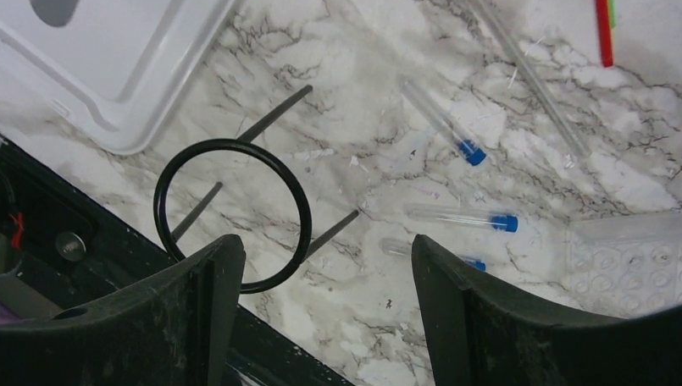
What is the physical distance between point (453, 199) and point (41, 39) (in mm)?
345

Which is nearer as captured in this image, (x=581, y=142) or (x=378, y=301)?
(x=581, y=142)

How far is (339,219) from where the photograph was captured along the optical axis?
0.308 m

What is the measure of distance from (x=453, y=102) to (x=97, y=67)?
0.904 ft

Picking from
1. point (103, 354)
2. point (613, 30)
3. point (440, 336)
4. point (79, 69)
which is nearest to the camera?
point (103, 354)

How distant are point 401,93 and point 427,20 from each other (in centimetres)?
5.2

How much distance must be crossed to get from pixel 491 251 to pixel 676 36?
7.50 inches

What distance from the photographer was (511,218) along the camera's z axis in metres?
0.283

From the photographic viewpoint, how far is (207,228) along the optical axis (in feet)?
1.067

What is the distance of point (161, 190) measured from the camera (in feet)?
0.596

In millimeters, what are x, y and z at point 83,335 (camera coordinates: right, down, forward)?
(-41, 23, 57)

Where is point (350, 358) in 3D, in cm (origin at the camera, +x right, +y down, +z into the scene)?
(0.9, 15.7, 34.6)

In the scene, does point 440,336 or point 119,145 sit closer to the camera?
point 440,336

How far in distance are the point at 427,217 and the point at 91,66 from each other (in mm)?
289

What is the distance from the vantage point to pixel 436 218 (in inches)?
11.61

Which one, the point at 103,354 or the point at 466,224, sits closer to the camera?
the point at 103,354

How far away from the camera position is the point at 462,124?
0.903 feet

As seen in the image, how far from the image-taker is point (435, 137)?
28.0 centimetres

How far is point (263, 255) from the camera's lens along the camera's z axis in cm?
32.6

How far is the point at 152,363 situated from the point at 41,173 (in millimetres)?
346

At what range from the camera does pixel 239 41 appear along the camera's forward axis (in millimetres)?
277

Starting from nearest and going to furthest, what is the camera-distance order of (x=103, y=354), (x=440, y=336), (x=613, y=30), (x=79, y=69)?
(x=103, y=354) → (x=440, y=336) → (x=613, y=30) → (x=79, y=69)

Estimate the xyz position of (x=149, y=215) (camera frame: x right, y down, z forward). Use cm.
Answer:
(-17.2, 2.0, 32.8)
